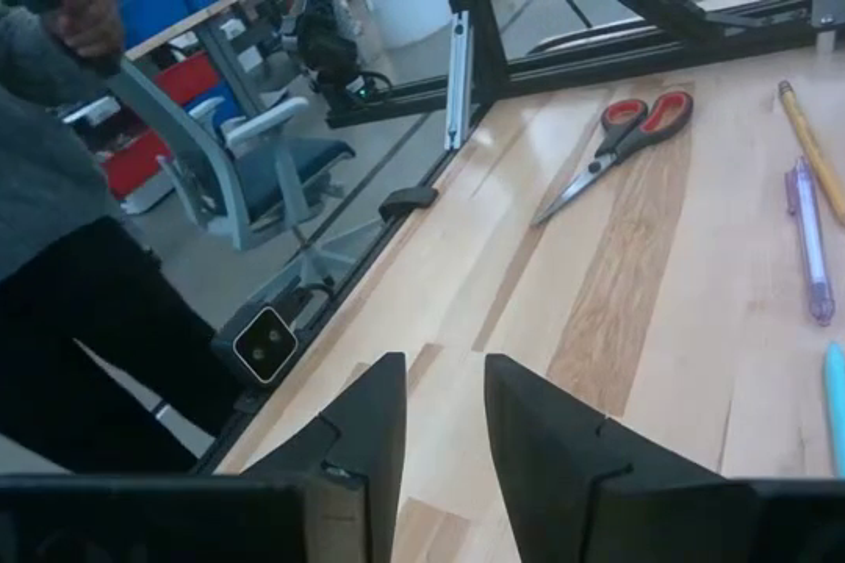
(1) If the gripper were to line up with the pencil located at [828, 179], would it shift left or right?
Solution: Pretty sure it's right.
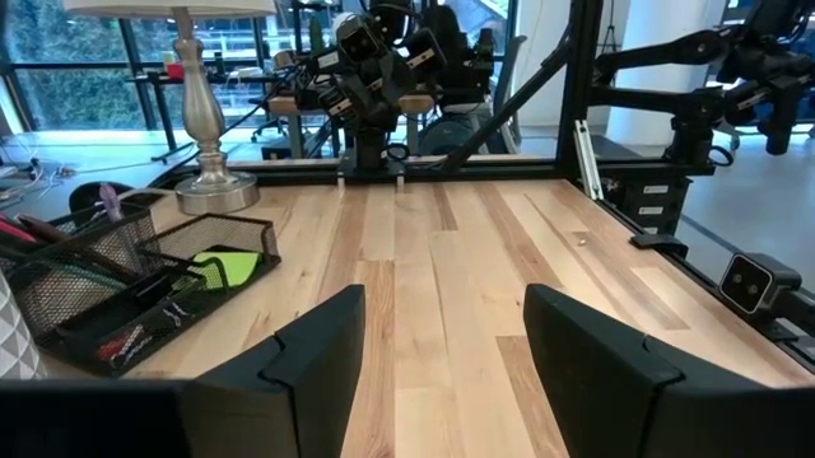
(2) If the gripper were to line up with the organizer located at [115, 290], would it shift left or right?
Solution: Pretty sure it's left.
